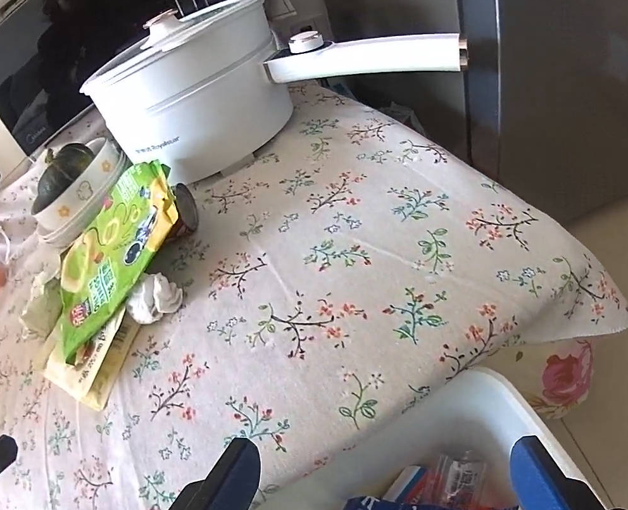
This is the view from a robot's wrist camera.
Is the spot at x=214, y=173 further back in the scene than the spot at x=367, y=166? Reply YES or NO.
Answer: YES
Quick check: how far is the spot at x=271, y=436 from the spot at x=239, y=404?
Answer: roughly 35 millimeters
Tell me the distance from the camera to the spot at x=349, y=433.
Answer: roughly 204 millimeters
Need depth of the spot at x=53, y=323 from the camera.
Answer: roughly 374 millimeters
Say the depth of the spot at x=560, y=236.
Answer: roughly 247 millimeters
Give the depth of the spot at x=271, y=436 relative to the camera.
Answer: roughly 215 millimeters
